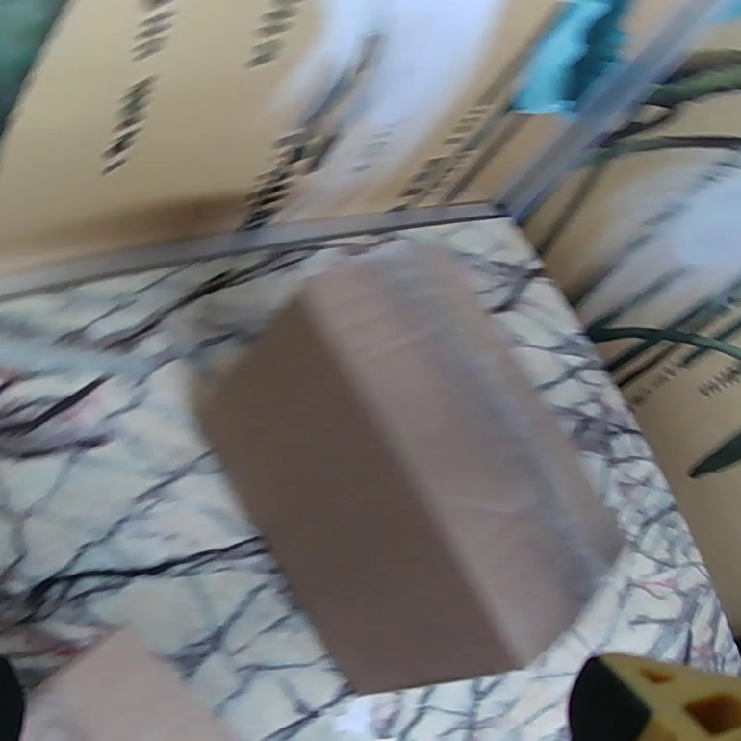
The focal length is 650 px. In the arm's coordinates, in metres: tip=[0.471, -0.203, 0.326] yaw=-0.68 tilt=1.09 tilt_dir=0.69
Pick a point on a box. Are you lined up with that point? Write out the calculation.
Box: pixel (429, 513)
Going straight down, the gripper lands at: (127, 715)
Gap right in the image ~ 0.137 m
Gap up in the image ~ 0.099 m
Image right, in the arm's axes = (cos(yaw), sin(yaw)) = (cos(-0.68), sin(-0.68)) = (0.778, -0.629)
Image up, in the arm's axes = (-sin(yaw), cos(yaw)) = (0.629, 0.778)
Move = gap right * image right + gap up * image up = 0.137 * (0.778, -0.629) + 0.099 * (0.629, 0.778) = (0.169, -0.009) m
New position = tip + move = (0.471, -0.203) + (0.169, -0.009) = (0.640, -0.212) m
Length of the move = sqrt(0.169**2 + (-0.009)**2) = 0.169 m
Lined up (within 0.02 m)? 0.169 >= 0.02, so no
